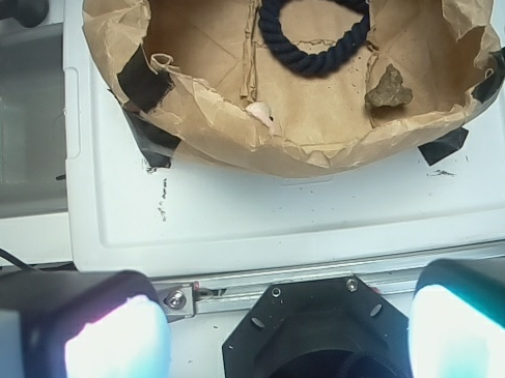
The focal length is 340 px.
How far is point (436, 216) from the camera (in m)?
0.28
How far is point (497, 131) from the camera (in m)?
0.28
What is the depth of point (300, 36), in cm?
29.4
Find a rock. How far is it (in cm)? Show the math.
Pixel: (388, 89)
Edge pixels: (373, 109), (402, 79)
Span in the image = sqrt((402 - 373)**2 + (109 - 79)**2) = 42 px
Physical span ~ 3.2 cm
Distance = focal length * physical span / span in the image = 340 * 3.2 / 42 = 25.9 cm
